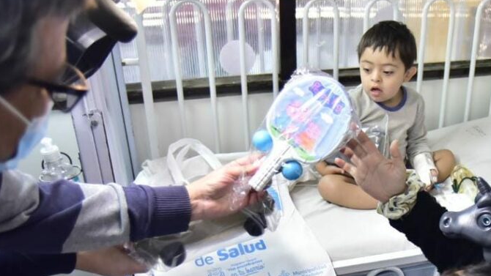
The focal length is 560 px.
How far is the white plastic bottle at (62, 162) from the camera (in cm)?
153.7
